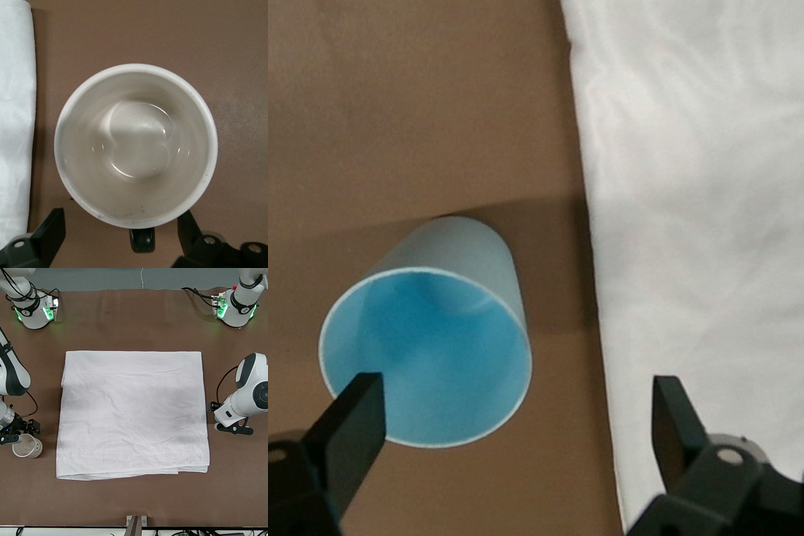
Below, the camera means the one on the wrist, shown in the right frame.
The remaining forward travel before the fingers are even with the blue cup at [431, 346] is 3 in.
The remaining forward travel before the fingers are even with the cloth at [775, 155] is 3 in.
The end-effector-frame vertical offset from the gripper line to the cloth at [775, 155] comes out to 3 in up.
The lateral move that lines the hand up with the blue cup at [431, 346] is 2 in to the left.
